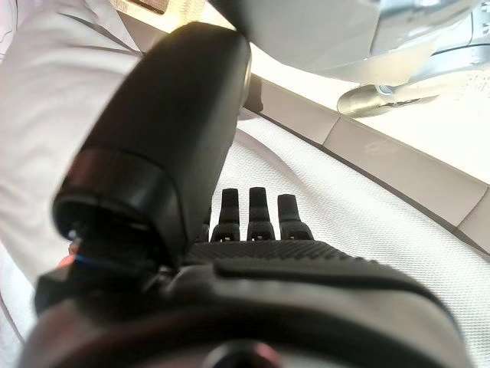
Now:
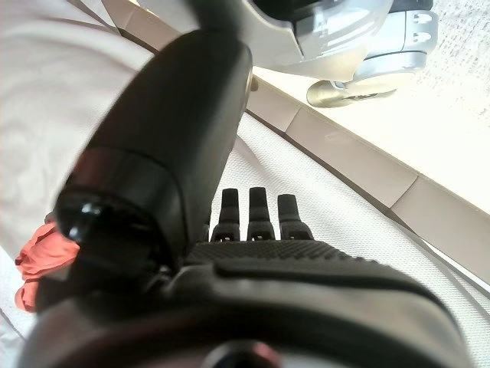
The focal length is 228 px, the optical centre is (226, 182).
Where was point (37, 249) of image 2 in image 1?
hidden
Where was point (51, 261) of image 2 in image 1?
hidden
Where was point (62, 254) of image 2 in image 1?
hidden
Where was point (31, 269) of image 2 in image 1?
hidden
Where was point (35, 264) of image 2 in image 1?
hidden
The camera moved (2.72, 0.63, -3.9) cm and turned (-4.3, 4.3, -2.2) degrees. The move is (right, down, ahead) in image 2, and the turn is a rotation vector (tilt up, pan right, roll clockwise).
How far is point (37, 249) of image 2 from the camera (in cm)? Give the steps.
In image 1: hidden, so can't triangulate
Depth: about 37.1 cm
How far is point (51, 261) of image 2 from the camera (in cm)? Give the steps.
In image 1: hidden, so can't triangulate
Depth: about 37.1 cm
